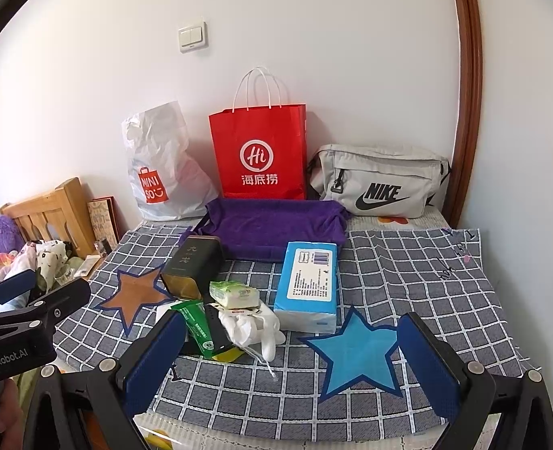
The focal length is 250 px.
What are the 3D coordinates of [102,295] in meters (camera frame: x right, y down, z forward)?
(-0.388, 0.145, 0.435)

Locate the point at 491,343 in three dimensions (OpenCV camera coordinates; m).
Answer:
(0.352, 0.189, 0.256)

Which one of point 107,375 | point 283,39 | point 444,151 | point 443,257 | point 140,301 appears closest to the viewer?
point 107,375

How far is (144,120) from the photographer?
496 millimetres

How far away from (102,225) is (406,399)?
3.825ft

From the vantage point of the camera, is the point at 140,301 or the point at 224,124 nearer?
the point at 140,301

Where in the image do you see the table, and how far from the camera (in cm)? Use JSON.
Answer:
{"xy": [427, 281], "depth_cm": 40.0}

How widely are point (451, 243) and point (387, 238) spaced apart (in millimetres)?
166

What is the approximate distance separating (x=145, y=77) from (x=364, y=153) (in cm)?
71.7

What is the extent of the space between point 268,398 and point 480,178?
2.498ft

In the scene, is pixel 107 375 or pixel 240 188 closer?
pixel 107 375

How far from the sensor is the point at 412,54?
504 mm

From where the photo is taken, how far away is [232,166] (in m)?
0.637

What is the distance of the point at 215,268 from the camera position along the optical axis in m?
0.465

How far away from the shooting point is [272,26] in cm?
52.7

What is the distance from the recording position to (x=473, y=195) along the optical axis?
1.901ft

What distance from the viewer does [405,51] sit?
0.503 m

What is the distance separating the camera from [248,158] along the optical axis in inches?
24.30
